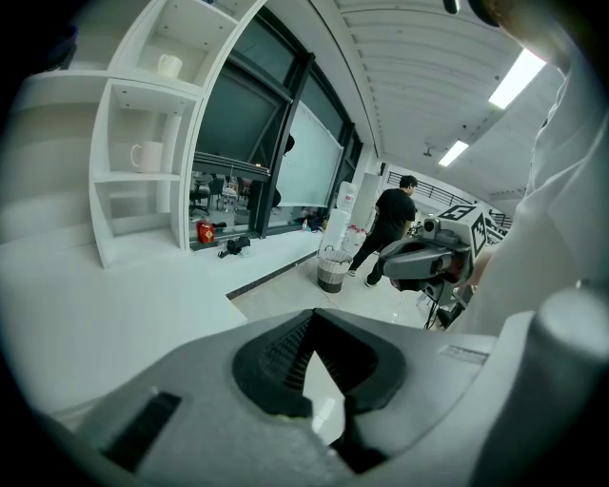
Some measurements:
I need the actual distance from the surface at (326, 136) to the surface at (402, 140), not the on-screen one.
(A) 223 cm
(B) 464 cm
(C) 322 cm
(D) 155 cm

A

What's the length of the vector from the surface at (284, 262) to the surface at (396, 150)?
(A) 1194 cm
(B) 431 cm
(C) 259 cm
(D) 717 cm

B

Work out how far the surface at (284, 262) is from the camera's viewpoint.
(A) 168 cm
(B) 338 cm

A

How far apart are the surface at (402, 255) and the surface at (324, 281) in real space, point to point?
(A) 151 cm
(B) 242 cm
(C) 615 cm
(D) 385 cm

A

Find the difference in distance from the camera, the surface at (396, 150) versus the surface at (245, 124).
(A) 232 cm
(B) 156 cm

A

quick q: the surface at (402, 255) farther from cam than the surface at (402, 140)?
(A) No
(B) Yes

A

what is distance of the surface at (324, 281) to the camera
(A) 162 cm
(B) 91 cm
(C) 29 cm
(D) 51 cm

A

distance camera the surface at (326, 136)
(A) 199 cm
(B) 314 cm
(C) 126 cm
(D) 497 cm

A

